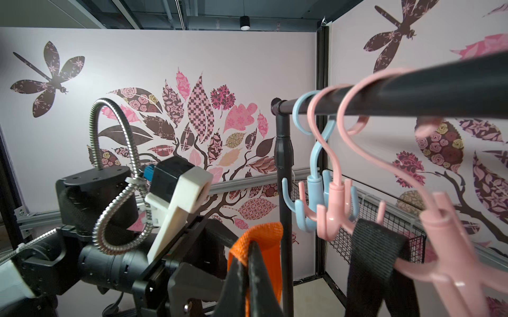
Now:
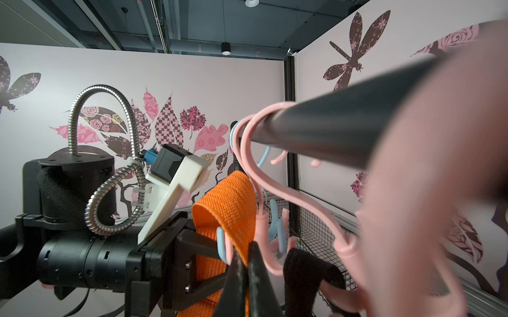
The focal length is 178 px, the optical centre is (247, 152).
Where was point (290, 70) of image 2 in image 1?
[324, 42]
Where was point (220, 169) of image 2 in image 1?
[249, 148]
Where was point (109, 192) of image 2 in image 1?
moved
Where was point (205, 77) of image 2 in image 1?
[235, 54]
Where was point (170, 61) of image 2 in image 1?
[200, 38]
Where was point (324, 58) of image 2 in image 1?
[366, 26]
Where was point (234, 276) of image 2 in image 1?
on the gripper
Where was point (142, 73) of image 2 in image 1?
[174, 52]
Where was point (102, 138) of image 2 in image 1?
[141, 117]
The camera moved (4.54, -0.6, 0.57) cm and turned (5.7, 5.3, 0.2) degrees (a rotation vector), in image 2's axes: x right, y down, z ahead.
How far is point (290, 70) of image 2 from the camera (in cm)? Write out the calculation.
In image 1: (324, 42)
Lens distortion: small, but non-square pixels can throw off triangulation
Depth ≈ 69.5 cm
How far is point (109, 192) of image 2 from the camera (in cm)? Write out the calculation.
In image 1: it moved, so can't triangulate
Depth ≈ 18.9 cm
